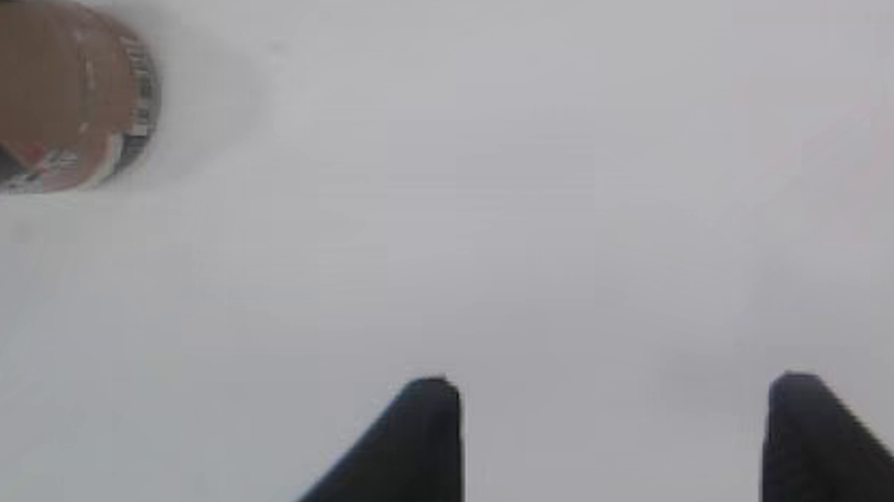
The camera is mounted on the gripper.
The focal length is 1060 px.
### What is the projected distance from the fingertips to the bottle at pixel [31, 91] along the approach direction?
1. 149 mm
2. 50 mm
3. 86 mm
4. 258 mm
1

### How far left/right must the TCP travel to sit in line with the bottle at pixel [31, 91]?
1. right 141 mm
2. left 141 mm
2

